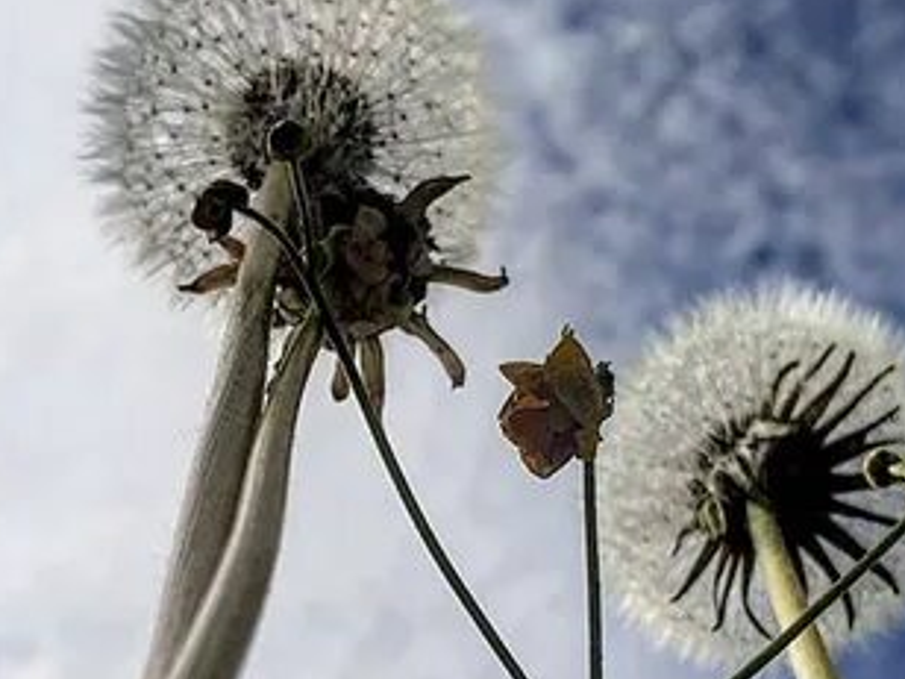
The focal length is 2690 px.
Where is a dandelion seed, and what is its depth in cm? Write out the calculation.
Pixel: (280, 72)
Edge pixels: (92, 110), (480, 54)
Size in the image = sqrt((480 - 92)**2 + (110 - 54)**2) = 392 px
Actual size ~ 4.9 cm
Depth = focal length * actual size / size in the image = 2690 * 4.9 / 392 = 33.6 cm
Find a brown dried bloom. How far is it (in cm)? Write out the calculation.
Pixel: (556, 407)
Edge pixels: (533, 471), (580, 342)
Size in the image = sqrt((580 - 533)**2 + (471 - 342)**2) = 137 px
Actual size ~ 1.4 cm
Depth = focal length * actual size / size in the image = 2690 * 1.4 / 137 = 27.5 cm
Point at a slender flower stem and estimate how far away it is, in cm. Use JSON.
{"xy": [415, 504], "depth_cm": 26.7}
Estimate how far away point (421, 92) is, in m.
0.339
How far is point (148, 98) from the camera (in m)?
0.338
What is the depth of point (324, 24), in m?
0.342
